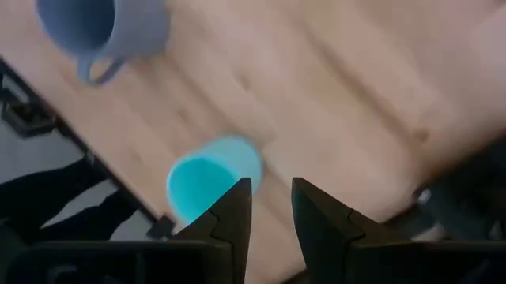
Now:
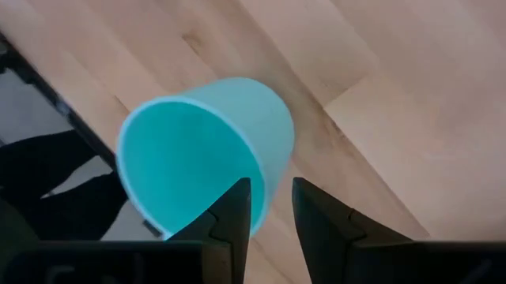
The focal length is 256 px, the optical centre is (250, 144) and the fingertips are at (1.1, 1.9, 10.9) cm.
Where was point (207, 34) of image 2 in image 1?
[188, 112]
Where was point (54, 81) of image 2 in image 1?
[87, 136]
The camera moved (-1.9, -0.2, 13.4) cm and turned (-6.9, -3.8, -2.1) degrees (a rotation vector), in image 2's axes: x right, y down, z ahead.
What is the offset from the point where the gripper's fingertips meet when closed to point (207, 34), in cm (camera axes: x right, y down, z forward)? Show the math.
Same point in image 1: (188, 112)
Lens distortion: small
Without the rotation = (188, 112) rotated by (6.9, 3.8, 2.1) degrees = (206, 79)
Disparity in y = 79 - 34 = 45 px
Pixels from centre = 79 - 144 = -65 px
Depth = (focal length * move down - pixels from centre * move ahead) / disparity = (256 * (-0.2) - (-65) * 13.4) / 45 = (-51.2 - (-871)) / 45 = 819.8 / 45 = 18.2 cm
Right of the camera = (x - centre x) * depth / focal length = (207 - 250) * 18.2 / 256 = -3.1 cm
Down from the camera = (y - centre y) * depth / focal length = (34 - 144) * 18.2 / 256 = -7.8 cm
Offset = (right, down, depth) - fingertips = (-3.1, -7.8, 18.2) - (1.1, 1.9, 10.9) = (-4.2, -9.7, 7.3) cm
Between the fingers? no
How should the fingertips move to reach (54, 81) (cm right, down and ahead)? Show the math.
Same point in image 1: (87, 136)
Lens distortion: small
Without the rotation = (87, 136) rotated by (6.9, 3.8, 2.1) degrees = (109, 100)
Disparity in x = 109 - 54 = 55 px
Pixels from centre = 109 - 250 = -141 px
Depth = (focal length * move right - pixels from centre * move ahead) / disparity = (256 * (-1.9) - (-141) * 13.4) / 55 = (-486.4 - (-1889.4)) / 55 = 1403 / 55 = 25.5 cm
Right of the camera ~ -19.8 cm
Down from the camera ~ -6.3 cm
Offset = (right, down, depth) - fingertips = (-19.8, -6.3, 25.5) - (1.1, 1.9, 10.9) = (-20.9, -8.2, 14.6) cm
Between the fingers? no
